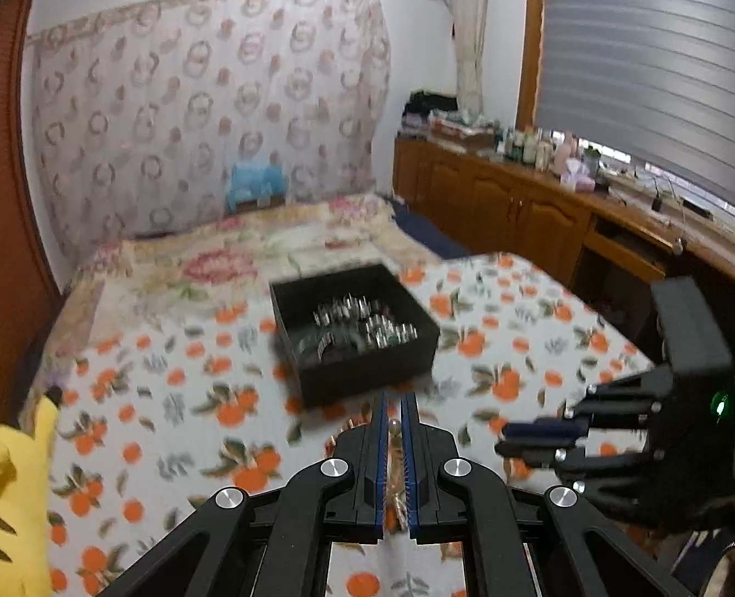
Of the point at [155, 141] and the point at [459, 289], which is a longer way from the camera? The point at [155, 141].
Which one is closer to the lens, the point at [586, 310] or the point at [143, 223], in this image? Closer: the point at [586, 310]
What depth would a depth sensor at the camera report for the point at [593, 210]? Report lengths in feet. Maybe 3.6ft.
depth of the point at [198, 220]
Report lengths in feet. The depth is 6.3ft.
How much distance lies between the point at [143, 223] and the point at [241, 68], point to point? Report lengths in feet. 3.6ft or so.
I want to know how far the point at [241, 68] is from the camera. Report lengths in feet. Looks like 5.1ft.
